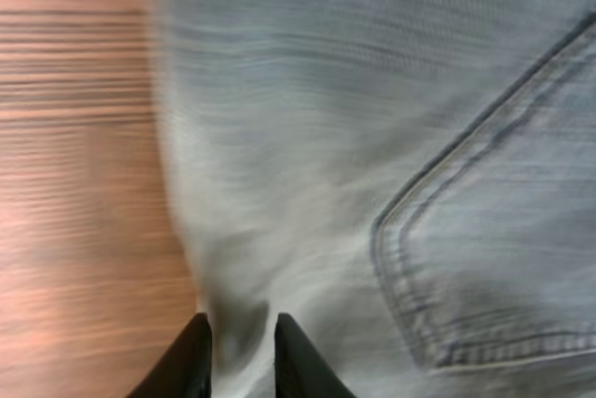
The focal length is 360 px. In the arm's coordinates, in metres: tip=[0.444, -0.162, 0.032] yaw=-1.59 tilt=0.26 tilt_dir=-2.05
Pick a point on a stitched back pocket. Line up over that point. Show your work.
Stitched back pocket: at (487, 239)
Where the gripper would land: (217, 236)
Error right in the image ≈ 0.117 m
Error up in the image ≈ -0.018 m
Image right, in the arm's axes = (cos(yaw), sin(yaw)) = (cos(-1.59), sin(-1.59)) = (-0.019, -1.000)
Image up, in the arm's axes = (-sin(yaw), cos(yaw)) = (1.000, -0.019)
Move = error right * image right + error up * image up = 0.117 * (-0.019, -1.000) + (-0.018) * (1.000, -0.019) = (-0.020, -0.117) m
Target = tip + move = (0.444, -0.162) + (-0.020, -0.117) = (0.424, -0.279) m
Distance to move = sqrt((-0.020)^2 + (-0.117)^2) = 0.119 m
Lined up before the move (within 0.02 m)? 0.119 >= 0.02, so no
